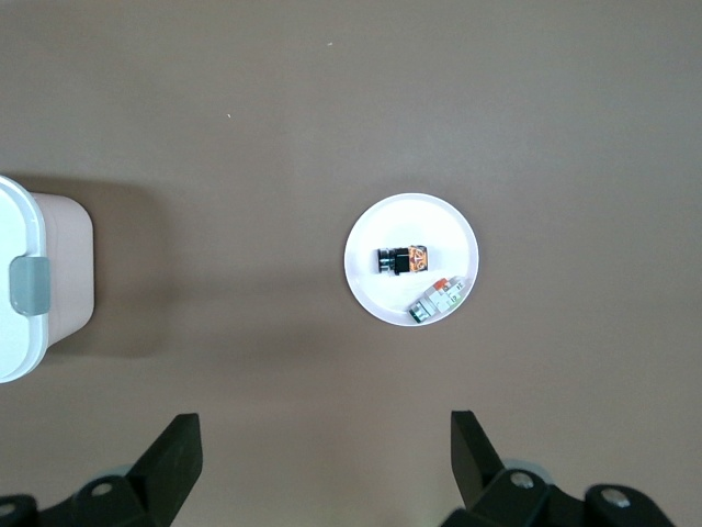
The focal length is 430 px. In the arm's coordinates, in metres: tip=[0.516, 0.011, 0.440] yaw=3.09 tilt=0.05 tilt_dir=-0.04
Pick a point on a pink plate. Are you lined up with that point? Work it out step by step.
Pink plate: at (373, 284)
Spot straight below the gripper: (358, 271)
Gap right in the picture: about 0.020 m
Gap up in the picture: about -0.020 m
Picture right, in the arm's axes = (cos(yaw), sin(yaw)) = (cos(3.09), sin(3.09)) = (-0.999, 0.052)
Picture up, in the arm's axes = (-sin(yaw), cos(yaw)) = (-0.052, -0.999)
Move = gap right * picture right + gap up * picture up = 0.020 * (-0.999, 0.052) + (-0.020) * (-0.052, -0.999) = (-0.019, 0.021) m
Goal = tip + move = (0.516, 0.011) + (-0.019, 0.021) = (0.497, 0.032) m
Length of the move = sqrt((-0.019)^2 + 0.021^2) = 0.028 m
Lined up (within 0.02 m)? 0.028 >= 0.02, so no
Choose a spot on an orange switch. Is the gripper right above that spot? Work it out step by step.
Orange switch: at (402, 259)
Spot straight below the gripper: (358, 271)
Gap right in the picture: about 0.059 m
Gap up in the picture: about 0.018 m
Picture right, in the arm's axes = (cos(yaw), sin(yaw)) = (cos(3.09), sin(3.09)) = (-0.999, 0.052)
Picture up, in the arm's axes = (-sin(yaw), cos(yaw)) = (-0.052, -0.999)
Move = gap right * picture right + gap up * picture up = 0.059 * (-0.999, 0.052) + 0.018 * (-0.052, -0.999) = (-0.060, -0.015) m
Goal = tip + move = (0.516, 0.011) + (-0.060, -0.015) = (0.456, -0.004) m
Length of the move = sqrt((-0.060)^2 + (-0.015)^2) = 0.062 m
Lined up (within 0.02 m)? 0.062 >= 0.02, so no
